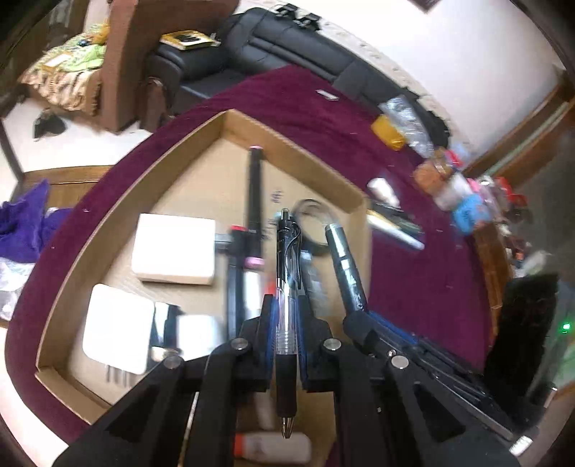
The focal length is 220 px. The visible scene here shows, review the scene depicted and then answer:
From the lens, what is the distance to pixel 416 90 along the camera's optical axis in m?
1.145

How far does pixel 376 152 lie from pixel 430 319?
14.60 inches

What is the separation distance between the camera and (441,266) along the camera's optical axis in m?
0.377

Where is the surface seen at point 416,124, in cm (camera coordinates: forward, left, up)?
(110.0, -85.2, 76.2)

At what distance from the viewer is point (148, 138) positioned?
191 mm

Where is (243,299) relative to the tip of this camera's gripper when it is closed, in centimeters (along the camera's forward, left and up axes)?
(2.7, 3.0, -0.8)

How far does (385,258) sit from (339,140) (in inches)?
9.33

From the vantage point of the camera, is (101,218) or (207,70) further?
(207,70)

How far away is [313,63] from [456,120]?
1.229 meters

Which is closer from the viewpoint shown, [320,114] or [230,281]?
[230,281]

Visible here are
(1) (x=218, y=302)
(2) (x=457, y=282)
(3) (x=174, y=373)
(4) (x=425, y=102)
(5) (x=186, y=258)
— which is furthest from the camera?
(4) (x=425, y=102)

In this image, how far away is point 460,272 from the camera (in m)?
0.425

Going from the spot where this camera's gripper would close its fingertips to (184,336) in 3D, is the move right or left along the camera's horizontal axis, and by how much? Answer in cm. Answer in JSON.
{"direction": "left", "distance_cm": 6.2}

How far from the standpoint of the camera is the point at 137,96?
857mm

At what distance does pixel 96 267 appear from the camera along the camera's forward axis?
0.110 m

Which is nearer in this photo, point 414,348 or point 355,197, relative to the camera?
point 414,348

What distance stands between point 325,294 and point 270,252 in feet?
0.222

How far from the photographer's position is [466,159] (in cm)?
46.7

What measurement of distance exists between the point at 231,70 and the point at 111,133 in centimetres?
85.3

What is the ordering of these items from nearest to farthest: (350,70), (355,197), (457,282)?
(355,197)
(457,282)
(350,70)

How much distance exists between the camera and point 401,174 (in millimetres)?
463

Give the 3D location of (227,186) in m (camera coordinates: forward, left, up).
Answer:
(0.212, 0.058, 0.055)

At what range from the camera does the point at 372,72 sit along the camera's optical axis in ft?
3.413

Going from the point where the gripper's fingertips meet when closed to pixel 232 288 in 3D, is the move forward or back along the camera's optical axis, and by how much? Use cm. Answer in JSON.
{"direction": "forward", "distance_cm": 2.7}

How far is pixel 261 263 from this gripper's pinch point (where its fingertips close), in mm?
52

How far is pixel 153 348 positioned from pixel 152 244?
0.068 meters

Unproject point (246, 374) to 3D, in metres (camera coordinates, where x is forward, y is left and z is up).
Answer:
(0.066, 0.013, -0.046)
